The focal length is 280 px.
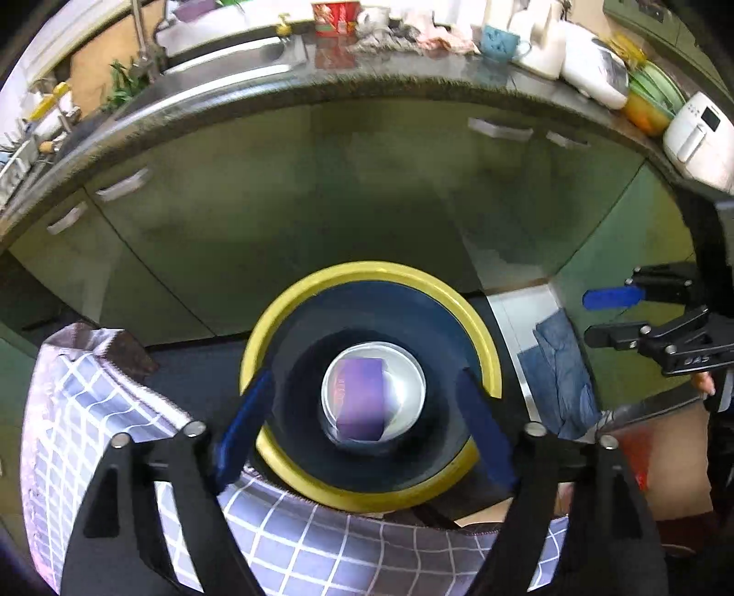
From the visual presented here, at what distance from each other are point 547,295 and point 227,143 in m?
1.24

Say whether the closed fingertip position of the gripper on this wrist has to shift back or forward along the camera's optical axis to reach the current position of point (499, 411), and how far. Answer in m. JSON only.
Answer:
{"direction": "back", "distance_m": 0.050}

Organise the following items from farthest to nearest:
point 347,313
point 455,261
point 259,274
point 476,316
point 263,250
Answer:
point 455,261 → point 259,274 → point 263,250 → point 347,313 → point 476,316

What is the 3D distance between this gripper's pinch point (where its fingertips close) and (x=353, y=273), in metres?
0.16

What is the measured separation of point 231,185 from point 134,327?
0.64 meters

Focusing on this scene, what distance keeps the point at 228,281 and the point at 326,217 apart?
28.0 cm

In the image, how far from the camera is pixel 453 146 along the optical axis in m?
0.40

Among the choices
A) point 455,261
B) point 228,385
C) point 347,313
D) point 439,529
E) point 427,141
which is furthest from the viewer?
point 228,385

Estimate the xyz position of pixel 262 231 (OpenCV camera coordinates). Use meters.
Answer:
(-0.189, -0.126, 0.489)

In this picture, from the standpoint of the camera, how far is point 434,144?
0.39m

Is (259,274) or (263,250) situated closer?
(263,250)

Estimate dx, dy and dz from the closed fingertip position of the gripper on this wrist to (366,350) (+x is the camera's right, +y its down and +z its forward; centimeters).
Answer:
(0.2, 3.4, 25.0)

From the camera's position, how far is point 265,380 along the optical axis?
10.2cm

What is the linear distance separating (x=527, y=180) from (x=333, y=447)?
1.971ft

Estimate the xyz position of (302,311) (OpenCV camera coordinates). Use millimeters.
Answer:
(-63, 11, 281)

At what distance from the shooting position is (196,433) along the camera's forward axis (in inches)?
2.56

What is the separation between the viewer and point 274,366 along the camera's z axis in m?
0.26

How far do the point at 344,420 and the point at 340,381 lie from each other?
0.175ft

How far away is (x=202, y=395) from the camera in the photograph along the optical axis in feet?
2.55

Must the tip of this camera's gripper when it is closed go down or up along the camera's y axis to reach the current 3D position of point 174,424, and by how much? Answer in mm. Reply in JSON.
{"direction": "down", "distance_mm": 77}

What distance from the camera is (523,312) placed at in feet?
3.29

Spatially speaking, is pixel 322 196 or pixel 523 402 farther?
pixel 523 402

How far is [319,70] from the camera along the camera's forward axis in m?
0.28

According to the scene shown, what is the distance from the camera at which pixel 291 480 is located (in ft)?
0.60

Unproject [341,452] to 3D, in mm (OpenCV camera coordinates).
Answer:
(-28, 182, 300)

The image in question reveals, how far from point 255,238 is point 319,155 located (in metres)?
0.21

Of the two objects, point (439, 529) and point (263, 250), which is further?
point (263, 250)
